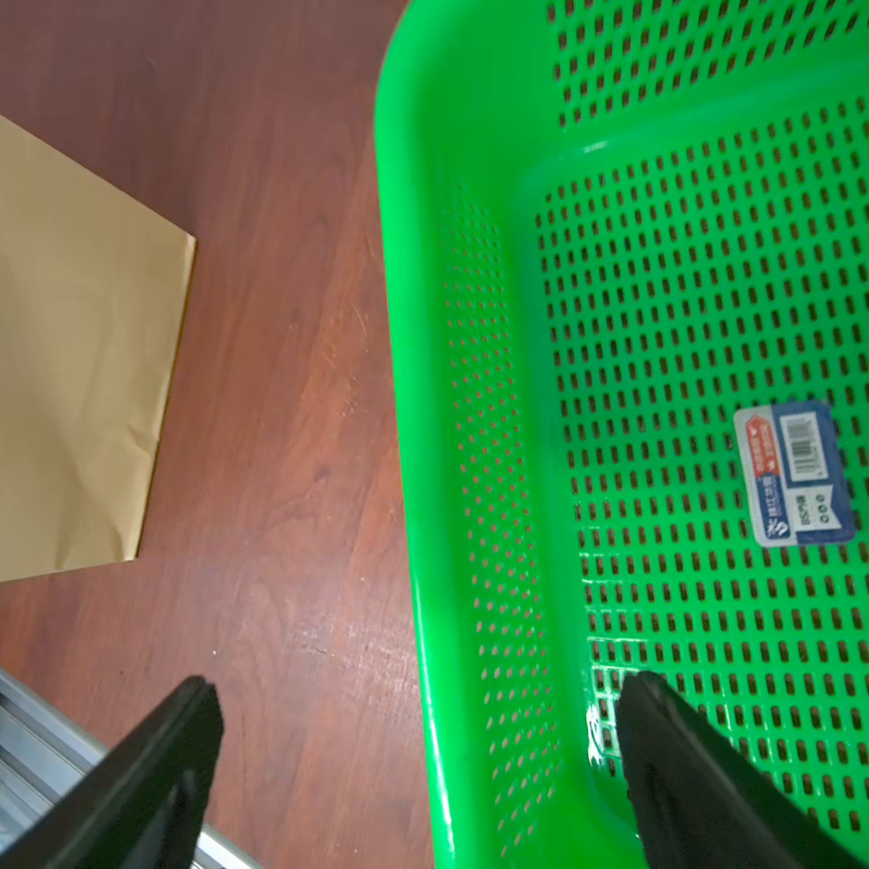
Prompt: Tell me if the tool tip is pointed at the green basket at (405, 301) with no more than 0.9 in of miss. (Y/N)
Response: N

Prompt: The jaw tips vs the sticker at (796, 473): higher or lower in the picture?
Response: lower

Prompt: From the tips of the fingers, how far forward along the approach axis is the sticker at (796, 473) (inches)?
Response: 4.3

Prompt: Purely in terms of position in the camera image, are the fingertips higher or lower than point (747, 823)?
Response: higher

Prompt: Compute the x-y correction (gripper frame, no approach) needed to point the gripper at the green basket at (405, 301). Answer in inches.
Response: left: 0.3 / up: 2.0

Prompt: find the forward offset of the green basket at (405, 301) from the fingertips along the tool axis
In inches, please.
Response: 4.1

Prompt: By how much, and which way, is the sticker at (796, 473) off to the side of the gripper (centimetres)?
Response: right: 15.0

